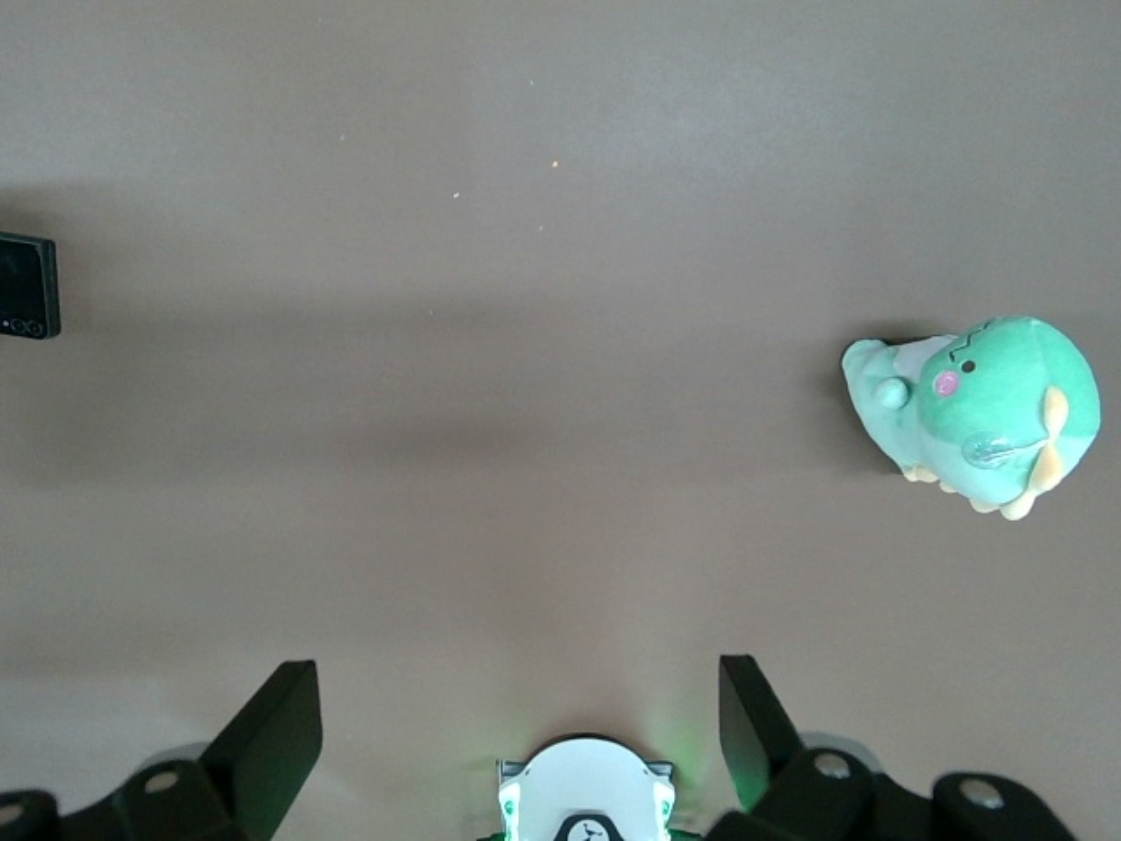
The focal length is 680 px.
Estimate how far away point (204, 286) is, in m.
0.566
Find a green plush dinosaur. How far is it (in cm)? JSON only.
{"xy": [972, 412], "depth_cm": 42.3}
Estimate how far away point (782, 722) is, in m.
0.118
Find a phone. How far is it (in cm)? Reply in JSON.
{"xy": [27, 286], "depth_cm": 55.3}
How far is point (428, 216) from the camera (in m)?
0.546
